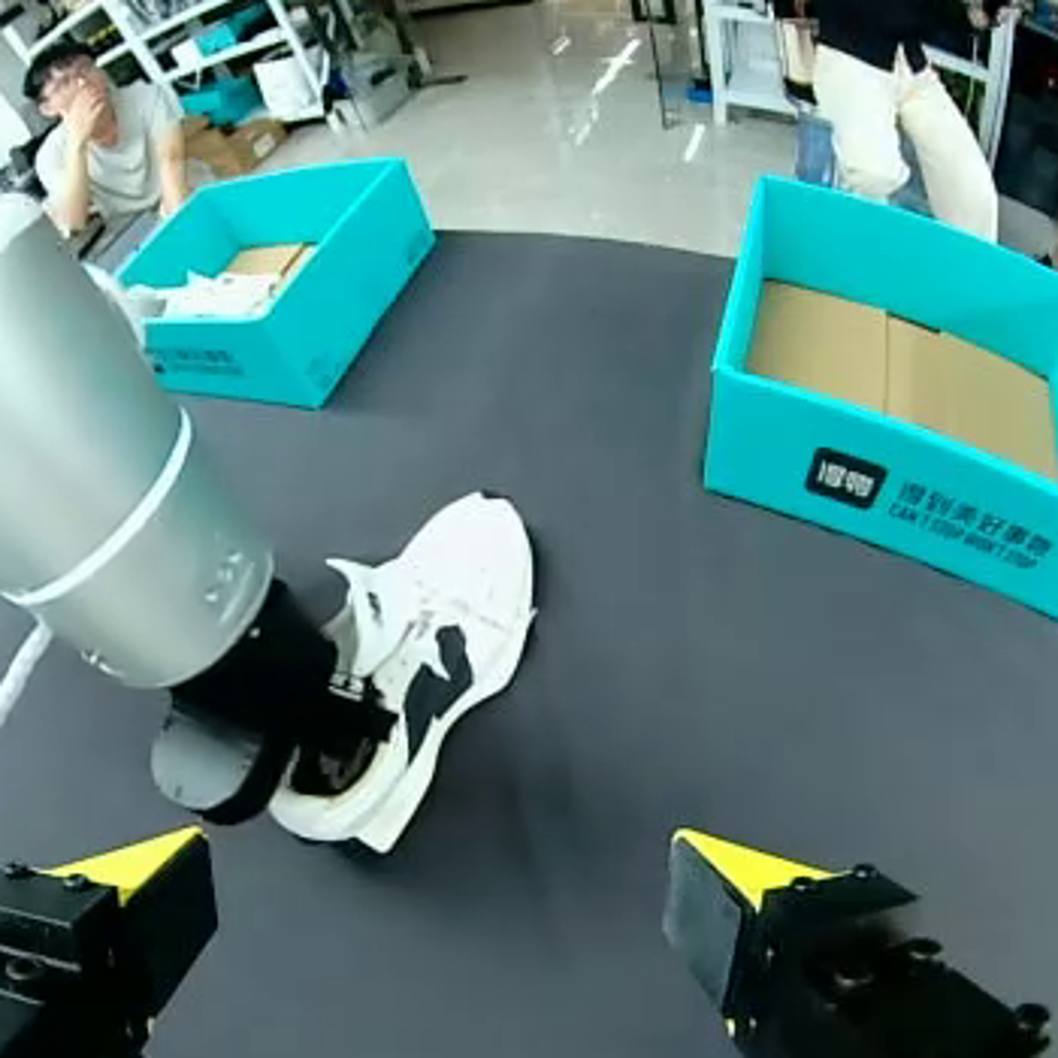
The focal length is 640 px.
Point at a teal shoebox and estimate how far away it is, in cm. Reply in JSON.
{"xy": [358, 216], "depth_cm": 58.3}
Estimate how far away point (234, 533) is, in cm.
23.4
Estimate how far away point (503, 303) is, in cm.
63.9
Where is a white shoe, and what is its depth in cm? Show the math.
Position in the image: (433, 624)
Endpoints: (370, 844), (452, 506)
Size in pixels = sqrt((452 - 370)^2 + (844 - 506)^2) = 348 px
Real size: about 26.2 cm
Depth = focal length * real size / size in pixels = 640 * 26.2 / 348 = 48.2 cm
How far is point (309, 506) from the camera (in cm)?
60.0
